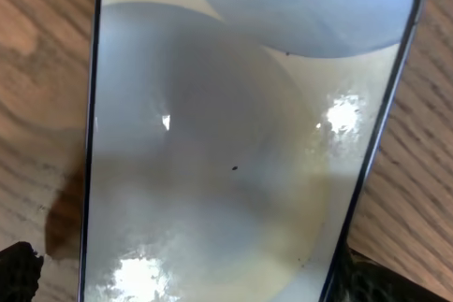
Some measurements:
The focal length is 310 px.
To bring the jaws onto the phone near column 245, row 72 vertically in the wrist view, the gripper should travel 6 cm up.
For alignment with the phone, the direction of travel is right.
